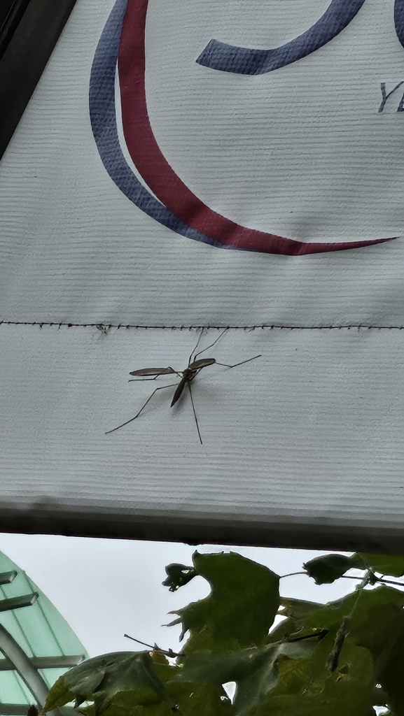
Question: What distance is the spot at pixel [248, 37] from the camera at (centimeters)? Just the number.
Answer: 107.9

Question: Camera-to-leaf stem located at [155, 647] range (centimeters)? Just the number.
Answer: 96.2

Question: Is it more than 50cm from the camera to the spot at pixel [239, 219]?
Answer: Yes

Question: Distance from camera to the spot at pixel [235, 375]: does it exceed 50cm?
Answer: Yes

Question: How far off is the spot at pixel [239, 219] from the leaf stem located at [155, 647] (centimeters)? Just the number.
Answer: 37.3

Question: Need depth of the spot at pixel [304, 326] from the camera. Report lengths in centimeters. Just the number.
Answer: 97.2

